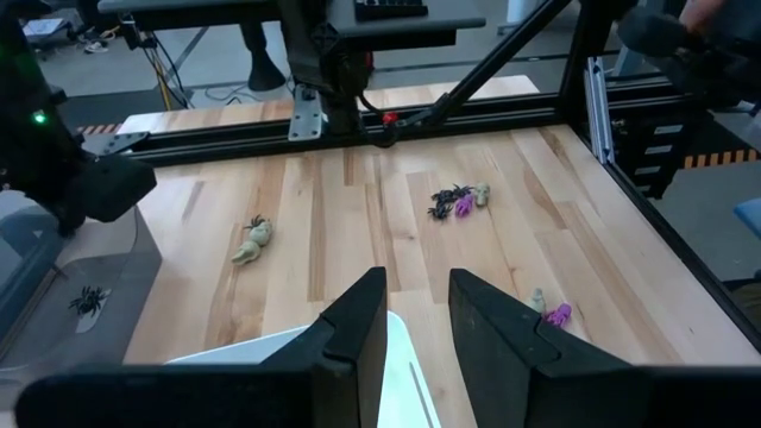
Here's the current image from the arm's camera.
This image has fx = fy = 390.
Question: Would a rightward sideways sweep of the gripper, in the camera's view, be the direction that could clip the black spider at (440, 212)?
Answer: Yes.

Question: With the camera's leftward direction counted as positive, is the sideways correction the gripper needs to line up with the black spider at (440, 212) negative or positive?
Answer: Negative.

